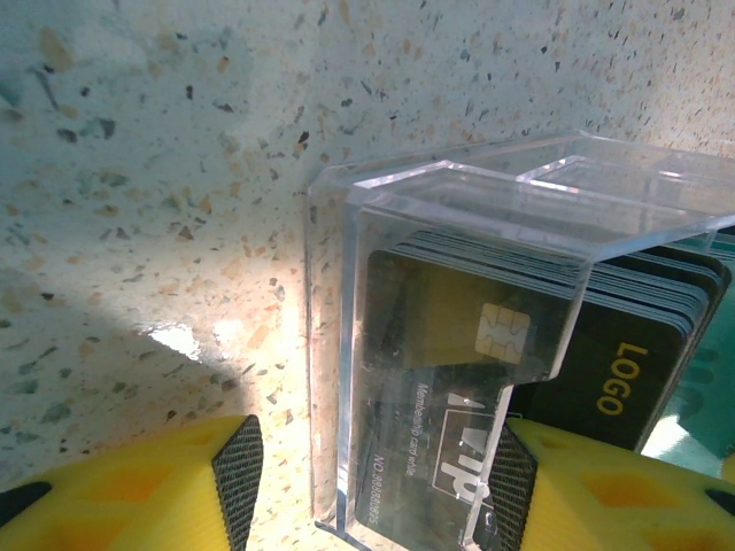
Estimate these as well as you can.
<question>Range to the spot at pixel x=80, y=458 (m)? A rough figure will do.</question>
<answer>0.08 m</answer>
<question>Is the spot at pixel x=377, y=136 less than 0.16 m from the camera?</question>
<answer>Yes</answer>
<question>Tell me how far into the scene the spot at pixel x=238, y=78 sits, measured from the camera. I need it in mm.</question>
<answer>67 mm</answer>
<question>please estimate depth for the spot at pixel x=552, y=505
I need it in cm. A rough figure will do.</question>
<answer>6 cm</answer>
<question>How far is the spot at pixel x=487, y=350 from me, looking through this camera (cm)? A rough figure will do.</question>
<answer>8 cm</answer>
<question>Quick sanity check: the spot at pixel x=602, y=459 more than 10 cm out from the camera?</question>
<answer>No</answer>
